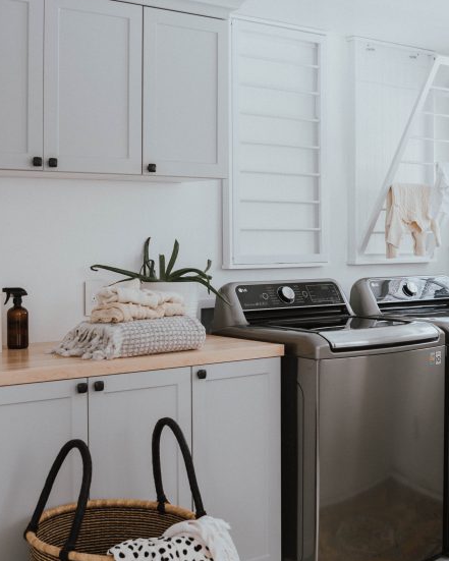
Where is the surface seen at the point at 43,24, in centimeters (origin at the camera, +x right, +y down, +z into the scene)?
(-60, -85, 296)

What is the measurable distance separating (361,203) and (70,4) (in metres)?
1.87

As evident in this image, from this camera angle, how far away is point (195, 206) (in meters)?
3.75

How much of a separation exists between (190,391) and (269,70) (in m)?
1.73

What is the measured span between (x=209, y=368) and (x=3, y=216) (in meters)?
0.96

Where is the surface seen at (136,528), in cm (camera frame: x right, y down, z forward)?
(-26, 76, 268)

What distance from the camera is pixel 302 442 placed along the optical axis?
10.3 feet

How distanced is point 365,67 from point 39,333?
6.94 feet

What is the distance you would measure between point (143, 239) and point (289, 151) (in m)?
0.92

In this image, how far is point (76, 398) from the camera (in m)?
2.70

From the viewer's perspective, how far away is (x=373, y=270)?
4444mm

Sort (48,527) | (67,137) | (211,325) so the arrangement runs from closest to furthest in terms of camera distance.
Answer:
1. (48,527)
2. (67,137)
3. (211,325)

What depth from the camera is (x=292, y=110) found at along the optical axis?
4094 millimetres

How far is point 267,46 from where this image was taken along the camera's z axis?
399 centimetres

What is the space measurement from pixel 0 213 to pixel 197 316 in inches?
33.6

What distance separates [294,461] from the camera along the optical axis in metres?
3.16

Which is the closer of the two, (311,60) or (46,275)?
(46,275)

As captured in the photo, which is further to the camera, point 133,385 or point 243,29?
point 243,29

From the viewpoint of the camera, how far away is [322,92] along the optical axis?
4.16 m

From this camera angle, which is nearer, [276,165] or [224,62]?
[224,62]

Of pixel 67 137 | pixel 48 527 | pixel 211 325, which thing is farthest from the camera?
pixel 211 325

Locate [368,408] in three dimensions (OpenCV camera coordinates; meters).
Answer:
(0.53, 0.47, 3.19)

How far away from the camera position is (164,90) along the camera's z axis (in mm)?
3239
